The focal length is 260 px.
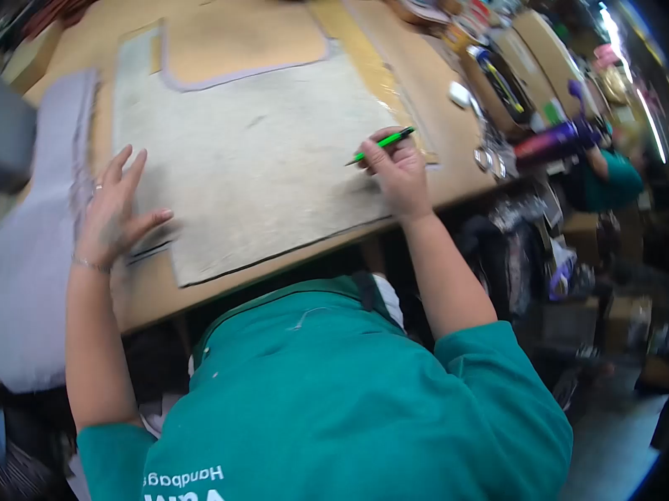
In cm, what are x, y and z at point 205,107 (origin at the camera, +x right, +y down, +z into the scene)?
(-17.2, -19.7, 27.9)

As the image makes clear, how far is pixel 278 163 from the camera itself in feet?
1.000

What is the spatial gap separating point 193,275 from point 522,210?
0.669 metres

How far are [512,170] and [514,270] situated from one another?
25.3 cm

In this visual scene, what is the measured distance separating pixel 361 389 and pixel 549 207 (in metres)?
1.134

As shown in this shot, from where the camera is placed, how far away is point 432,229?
273 millimetres

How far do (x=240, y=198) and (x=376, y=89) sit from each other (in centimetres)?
27.7

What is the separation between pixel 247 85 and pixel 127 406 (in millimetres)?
441

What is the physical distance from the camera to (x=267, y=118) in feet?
0.999

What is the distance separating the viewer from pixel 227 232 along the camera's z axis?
0.925 feet

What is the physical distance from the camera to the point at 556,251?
25.91 inches

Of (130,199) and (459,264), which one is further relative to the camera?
(459,264)

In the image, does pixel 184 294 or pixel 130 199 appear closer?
pixel 130 199

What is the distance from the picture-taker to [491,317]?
10.99 inches

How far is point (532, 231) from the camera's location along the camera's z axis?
1.822ft

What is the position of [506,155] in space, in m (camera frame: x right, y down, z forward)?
(0.365, -0.199, 0.426)

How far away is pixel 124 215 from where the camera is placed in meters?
0.187

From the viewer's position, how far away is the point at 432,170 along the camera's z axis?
14.41 inches

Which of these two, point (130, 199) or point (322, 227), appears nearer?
point (130, 199)

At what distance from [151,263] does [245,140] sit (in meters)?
0.197

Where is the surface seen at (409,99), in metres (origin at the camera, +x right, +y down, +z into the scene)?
(0.132, -0.255, 0.371)
